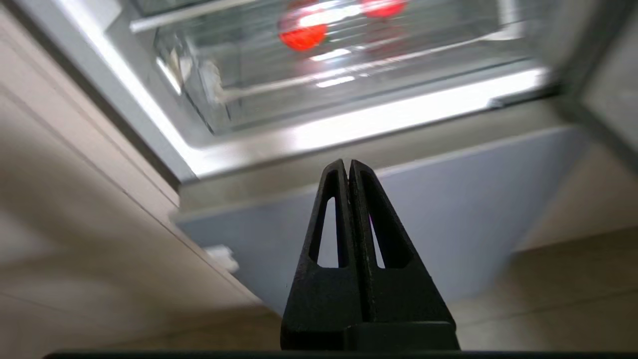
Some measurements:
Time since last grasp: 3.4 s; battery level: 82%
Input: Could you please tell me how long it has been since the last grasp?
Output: It has been 3.4 seconds since the last grasp.
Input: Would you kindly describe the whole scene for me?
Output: The view looks past a closed black gripper towards a pale, light-framed unit with a clear, shiny section holding bright red-orange items. Below it is a plain greyish panel, with a brownish floor at the lower right. Much of the background is blurry.
Input: What's the z-distance of the point located at (348, 65) from the camera? Answer in a sentence.
Output: Its depth is about 42.6 cm.
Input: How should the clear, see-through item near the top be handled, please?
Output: Gently, avoiding knocks or scratches.
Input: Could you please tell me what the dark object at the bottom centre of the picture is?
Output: It is a black gripper with two tapering fingers that meet at the tip.
Input: Is point (158, 79) at less than 20 cm from the camera? Write 1 for yes and 0 for no.
Output: 0
Input: Distance of point (448, 212) from the lens? Tell me briefly.
Output: Somewhere near 51.9 cm.
